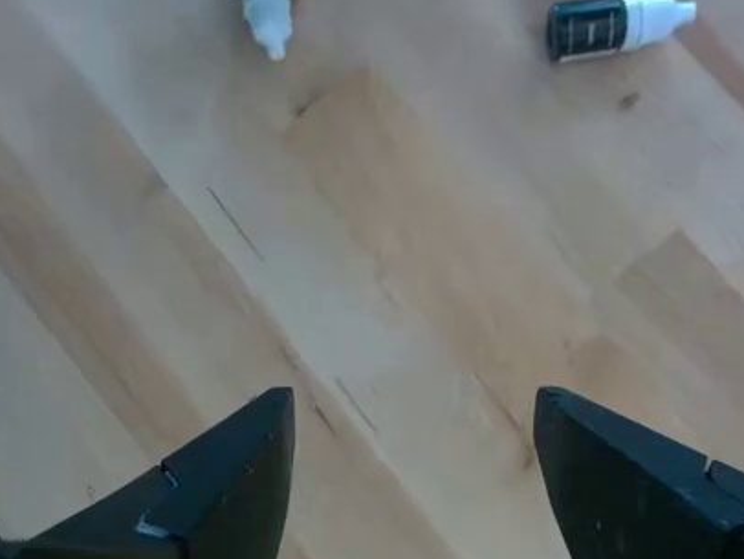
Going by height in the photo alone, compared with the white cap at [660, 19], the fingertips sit lower.
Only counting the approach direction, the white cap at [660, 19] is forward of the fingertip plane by 0.127 metres.
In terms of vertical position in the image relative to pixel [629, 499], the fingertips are further up.
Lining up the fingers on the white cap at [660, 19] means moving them 0.086 metres right and 0.080 metres up.
